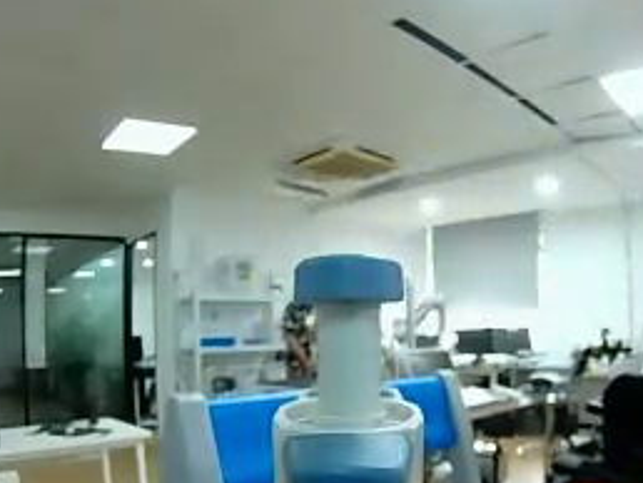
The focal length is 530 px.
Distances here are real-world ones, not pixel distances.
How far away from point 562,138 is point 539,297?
2.31m

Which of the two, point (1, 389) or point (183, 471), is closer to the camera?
point (183, 471)

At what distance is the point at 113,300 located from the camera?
5968mm

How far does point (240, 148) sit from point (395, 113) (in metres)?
1.36

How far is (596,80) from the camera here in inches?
114.57

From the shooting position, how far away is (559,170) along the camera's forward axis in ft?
14.48

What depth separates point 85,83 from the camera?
3014mm

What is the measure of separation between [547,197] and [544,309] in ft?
4.17

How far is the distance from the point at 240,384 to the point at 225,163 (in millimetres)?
2094

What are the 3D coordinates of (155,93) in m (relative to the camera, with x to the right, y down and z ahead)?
(-1.069, -1.018, 3.290)

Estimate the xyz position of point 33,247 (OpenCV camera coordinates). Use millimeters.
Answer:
(-3257, -96, 5431)

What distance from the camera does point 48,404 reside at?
201.80 inches

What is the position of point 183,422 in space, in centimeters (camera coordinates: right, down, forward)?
(-9.0, 11.2, 31.6)

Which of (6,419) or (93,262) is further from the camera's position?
(93,262)

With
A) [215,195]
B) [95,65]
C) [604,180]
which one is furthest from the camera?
[215,195]

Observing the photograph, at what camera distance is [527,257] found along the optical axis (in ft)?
18.61

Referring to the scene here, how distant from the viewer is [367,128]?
4014 millimetres

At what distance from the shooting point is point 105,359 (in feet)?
18.87

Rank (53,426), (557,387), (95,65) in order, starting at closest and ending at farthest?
(53,426) → (557,387) → (95,65)

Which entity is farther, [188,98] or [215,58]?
[188,98]

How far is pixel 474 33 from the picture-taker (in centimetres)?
260.4

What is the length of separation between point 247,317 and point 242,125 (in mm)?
2176

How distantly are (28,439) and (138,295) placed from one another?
15.406ft
